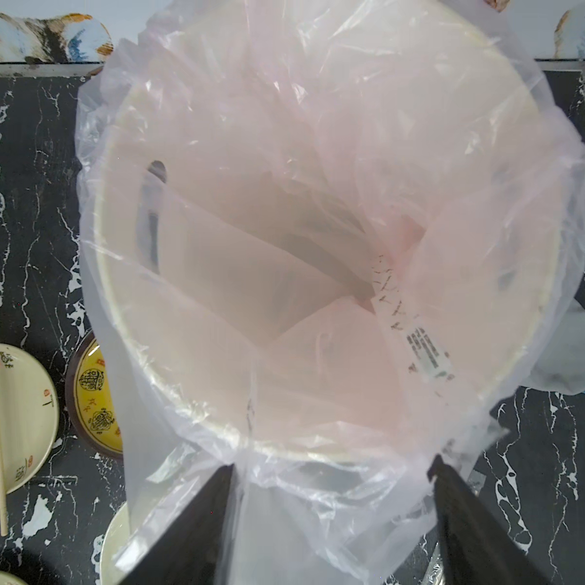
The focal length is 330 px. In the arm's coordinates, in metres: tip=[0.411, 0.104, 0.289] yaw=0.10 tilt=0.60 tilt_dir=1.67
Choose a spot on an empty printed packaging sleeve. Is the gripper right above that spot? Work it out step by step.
Empty printed packaging sleeve: pixel (419, 340)
Where the gripper would land: (338, 452)
Error right in the image ~ 0.036 m
Error up in the image ~ 0.040 m
Image right, in the arm's axes = (cos(yaw), sin(yaw)) = (cos(0.10), sin(0.10)) = (0.995, 0.100)
Image up, in the arm's axes = (-sin(yaw), cos(yaw)) = (-0.100, 0.995)
Move = error right * image right + error up * image up = 0.036 * (0.995, 0.100) + 0.040 * (-0.100, 0.995) = (0.032, 0.043) m
New position = tip + move = (0.411, 0.104) + (0.032, 0.043) = (0.443, 0.147) m
Length of the move = sqrt(0.032**2 + 0.043**2) = 0.054 m
Lined up (within 0.02 m)? 0.054 >= 0.02, so no
